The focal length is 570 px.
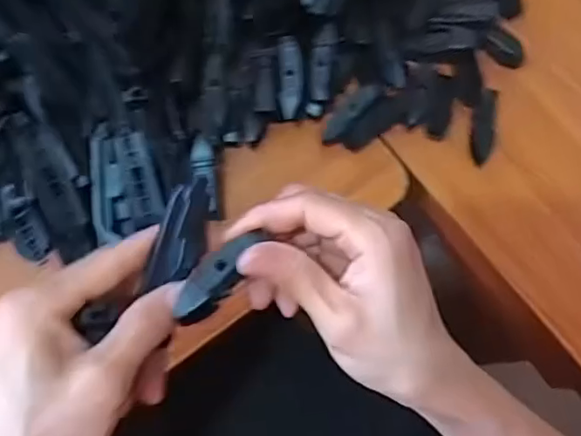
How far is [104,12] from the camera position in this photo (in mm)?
343

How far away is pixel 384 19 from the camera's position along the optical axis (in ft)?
1.253

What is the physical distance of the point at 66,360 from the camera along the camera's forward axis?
21.4 centimetres

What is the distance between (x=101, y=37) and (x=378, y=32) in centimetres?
17.7

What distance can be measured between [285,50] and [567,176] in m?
0.206

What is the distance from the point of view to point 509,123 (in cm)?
38.7

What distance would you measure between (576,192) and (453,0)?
154mm

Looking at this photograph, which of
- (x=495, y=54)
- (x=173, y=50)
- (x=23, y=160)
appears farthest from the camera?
(x=495, y=54)

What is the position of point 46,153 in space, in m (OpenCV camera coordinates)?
(-0.136, -0.036, 0.319)

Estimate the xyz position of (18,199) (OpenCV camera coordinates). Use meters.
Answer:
(-0.151, -0.010, 0.317)

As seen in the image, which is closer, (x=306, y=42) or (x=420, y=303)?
(x=420, y=303)

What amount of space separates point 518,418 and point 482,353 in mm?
246

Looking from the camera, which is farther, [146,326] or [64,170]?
[64,170]

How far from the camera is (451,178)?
1.245 feet

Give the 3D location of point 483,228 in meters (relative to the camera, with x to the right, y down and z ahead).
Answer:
(0.125, 0.007, 0.372)

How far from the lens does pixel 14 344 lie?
0.687ft

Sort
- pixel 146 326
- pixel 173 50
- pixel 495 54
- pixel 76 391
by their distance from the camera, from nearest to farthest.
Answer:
pixel 76 391
pixel 146 326
pixel 173 50
pixel 495 54

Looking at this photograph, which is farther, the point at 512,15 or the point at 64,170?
the point at 512,15

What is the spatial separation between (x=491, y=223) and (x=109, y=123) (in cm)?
24.9

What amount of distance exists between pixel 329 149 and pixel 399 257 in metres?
0.157

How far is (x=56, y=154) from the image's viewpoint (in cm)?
32.2

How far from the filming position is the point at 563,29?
0.416 metres

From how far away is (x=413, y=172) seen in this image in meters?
0.382
